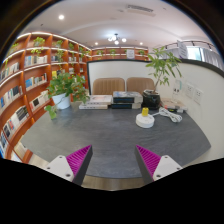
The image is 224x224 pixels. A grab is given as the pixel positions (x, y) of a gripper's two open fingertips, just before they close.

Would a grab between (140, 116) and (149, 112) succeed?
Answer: Yes

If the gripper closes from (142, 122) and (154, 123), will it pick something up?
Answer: No

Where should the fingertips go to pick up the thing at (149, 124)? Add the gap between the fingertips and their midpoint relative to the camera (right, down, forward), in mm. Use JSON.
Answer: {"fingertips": [[138, 112], [151, 113]], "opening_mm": 75, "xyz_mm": [180, 8, 461]}

